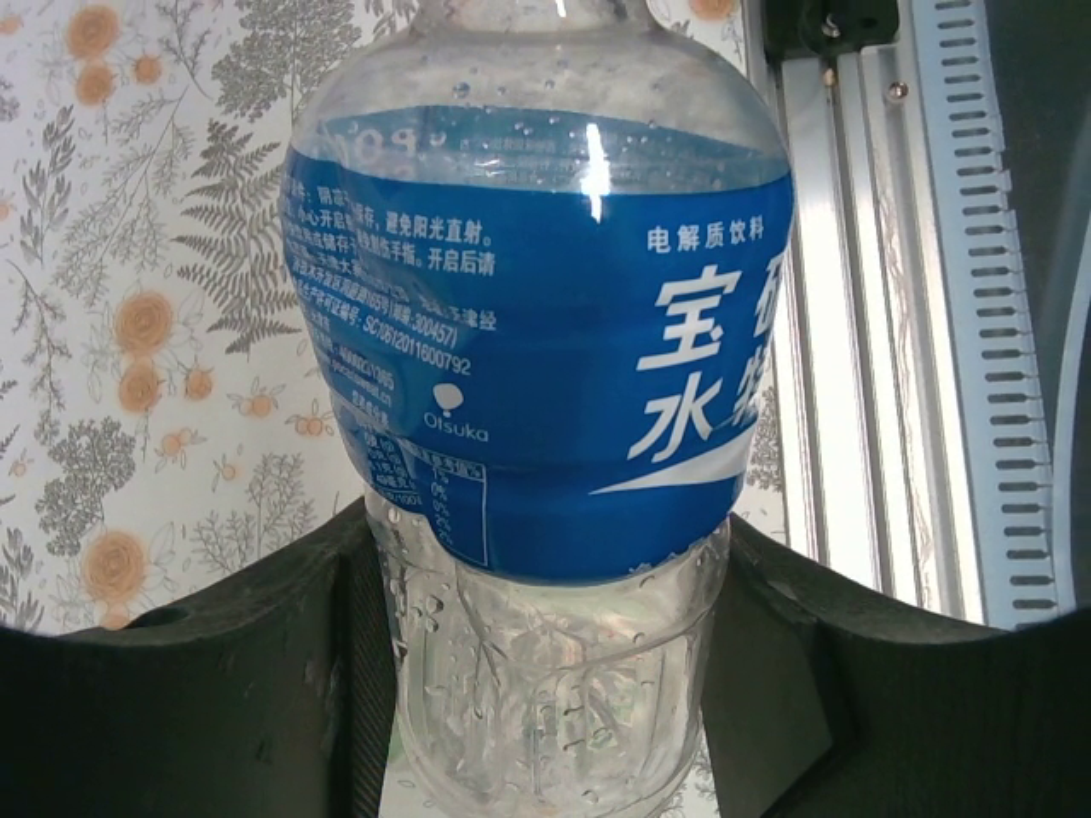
A grasp on the blue label requires a jaw opening of about 5.2cm.
The blue label sits 6.3cm from the camera.
From where the picture was taken, the bottle is about 5.7cm away.
